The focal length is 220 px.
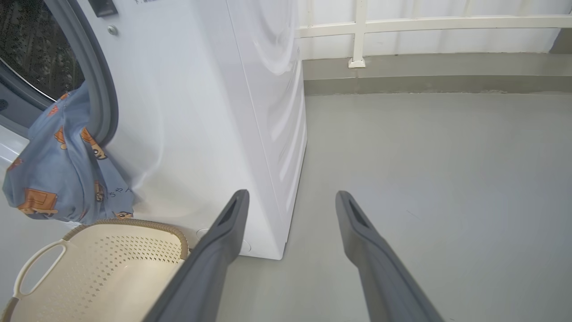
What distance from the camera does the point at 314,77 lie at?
88.9 centimetres

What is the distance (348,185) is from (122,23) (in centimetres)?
52.3

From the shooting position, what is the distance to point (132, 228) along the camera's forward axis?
420mm

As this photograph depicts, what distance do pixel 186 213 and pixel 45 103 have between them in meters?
0.322

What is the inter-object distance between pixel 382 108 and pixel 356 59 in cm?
24.1

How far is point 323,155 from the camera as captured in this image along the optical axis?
66.3 centimetres

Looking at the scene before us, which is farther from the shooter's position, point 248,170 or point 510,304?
point 510,304

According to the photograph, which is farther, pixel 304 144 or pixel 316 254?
pixel 304 144

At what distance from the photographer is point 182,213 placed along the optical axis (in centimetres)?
36.2

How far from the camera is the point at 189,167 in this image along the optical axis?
27.0 cm

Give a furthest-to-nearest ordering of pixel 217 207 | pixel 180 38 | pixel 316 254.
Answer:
pixel 316 254
pixel 217 207
pixel 180 38

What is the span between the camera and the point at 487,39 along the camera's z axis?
2.825 ft

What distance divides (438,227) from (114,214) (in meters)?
0.606

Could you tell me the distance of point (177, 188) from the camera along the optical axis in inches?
12.17

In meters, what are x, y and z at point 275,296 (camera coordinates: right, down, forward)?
(-0.022, 0.249, 0.402)

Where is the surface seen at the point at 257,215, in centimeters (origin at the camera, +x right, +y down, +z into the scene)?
(-4.4, 8.1, 32.7)

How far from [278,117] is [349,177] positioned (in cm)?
30.9

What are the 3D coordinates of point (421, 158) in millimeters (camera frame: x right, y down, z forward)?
(372, -9, 600)

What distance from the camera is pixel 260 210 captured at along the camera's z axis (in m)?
0.316

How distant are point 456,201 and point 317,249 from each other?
33.5cm

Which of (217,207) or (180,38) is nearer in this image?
(180,38)

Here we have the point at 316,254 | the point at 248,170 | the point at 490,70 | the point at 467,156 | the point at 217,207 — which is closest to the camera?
the point at 248,170

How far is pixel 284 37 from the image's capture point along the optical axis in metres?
0.370
